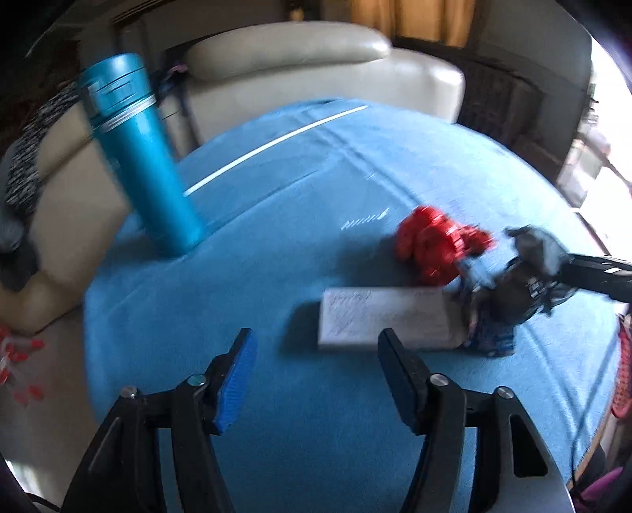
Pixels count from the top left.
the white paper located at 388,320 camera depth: 17.0 cm.
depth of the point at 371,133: 40.3 cm.
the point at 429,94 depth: 55.3 cm.
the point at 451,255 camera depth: 17.9 cm.
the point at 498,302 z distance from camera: 14.4 cm.
